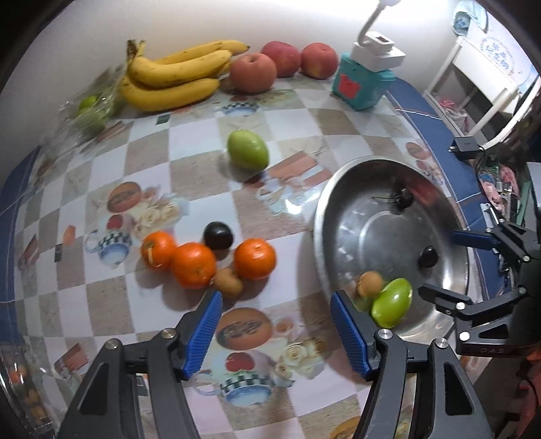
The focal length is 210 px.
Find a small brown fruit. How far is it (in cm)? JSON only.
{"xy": [230, 280], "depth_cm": 16.8}
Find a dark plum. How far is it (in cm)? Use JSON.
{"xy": [218, 235], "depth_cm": 17.7}
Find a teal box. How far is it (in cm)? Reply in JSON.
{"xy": [362, 81], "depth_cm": 23.4}
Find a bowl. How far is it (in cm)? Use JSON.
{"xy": [338, 189], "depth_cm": 20.0}
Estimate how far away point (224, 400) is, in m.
0.150
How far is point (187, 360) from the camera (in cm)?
6.2
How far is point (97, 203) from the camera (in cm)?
19.2
